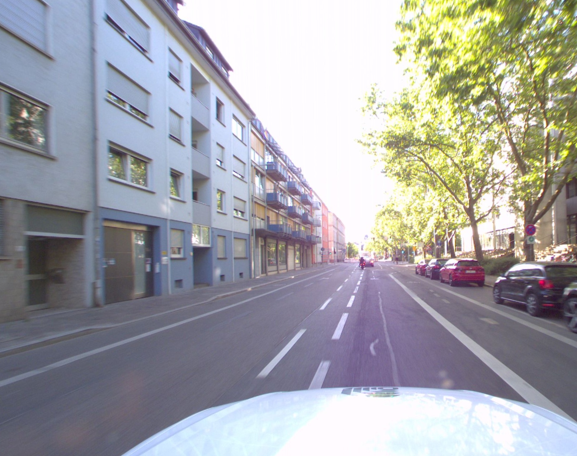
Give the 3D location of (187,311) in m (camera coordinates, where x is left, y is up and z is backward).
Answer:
(3.22, -2.80, -12.60)

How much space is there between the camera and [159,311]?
1258 cm

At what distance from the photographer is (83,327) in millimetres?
9723

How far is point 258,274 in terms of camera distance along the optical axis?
29.6 m

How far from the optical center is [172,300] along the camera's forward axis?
15.4 m

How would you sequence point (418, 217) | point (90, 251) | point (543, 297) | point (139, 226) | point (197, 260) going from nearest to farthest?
1. point (543, 297)
2. point (90, 251)
3. point (139, 226)
4. point (197, 260)
5. point (418, 217)

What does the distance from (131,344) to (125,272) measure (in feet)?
27.2

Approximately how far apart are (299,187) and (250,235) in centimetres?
1645

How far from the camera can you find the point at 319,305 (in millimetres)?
11272

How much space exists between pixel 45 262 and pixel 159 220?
14.6 ft

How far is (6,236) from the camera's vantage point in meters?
10.6

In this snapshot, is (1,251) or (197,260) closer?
(1,251)

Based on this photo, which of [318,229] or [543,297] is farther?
[318,229]

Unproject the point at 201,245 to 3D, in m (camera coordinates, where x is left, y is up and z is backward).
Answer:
(4.41, -0.98, -20.45)

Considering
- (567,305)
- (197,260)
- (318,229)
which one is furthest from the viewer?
(318,229)

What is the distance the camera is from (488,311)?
28.0 ft

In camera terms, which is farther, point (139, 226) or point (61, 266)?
point (139, 226)

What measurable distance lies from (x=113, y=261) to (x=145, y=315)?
3.52 meters

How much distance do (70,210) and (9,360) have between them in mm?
6337

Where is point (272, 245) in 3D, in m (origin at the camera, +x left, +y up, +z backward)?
(1.21, -1.83, -35.81)

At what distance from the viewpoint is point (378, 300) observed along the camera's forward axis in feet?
39.4

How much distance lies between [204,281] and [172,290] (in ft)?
11.8

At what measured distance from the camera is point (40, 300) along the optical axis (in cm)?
1295
